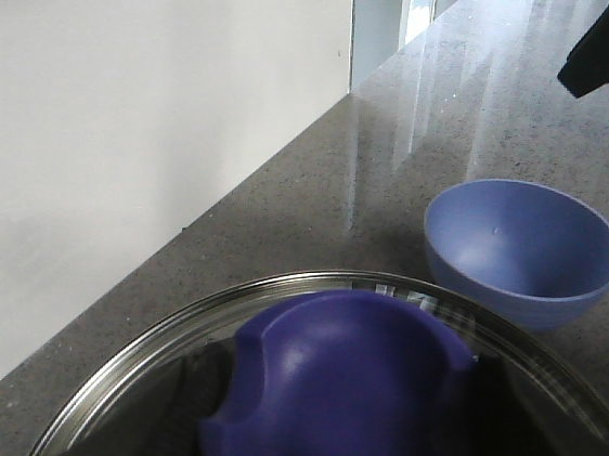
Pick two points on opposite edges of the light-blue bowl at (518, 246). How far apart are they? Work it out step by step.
Real size ≈ 14.7 cm
Opposite edges: (430, 202), (607, 292)
Size in the image = √((607 - 430)² + (292 - 202)²) = 199 px
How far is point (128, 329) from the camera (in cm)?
40.2
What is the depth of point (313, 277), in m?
0.218
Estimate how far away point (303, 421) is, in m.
0.120
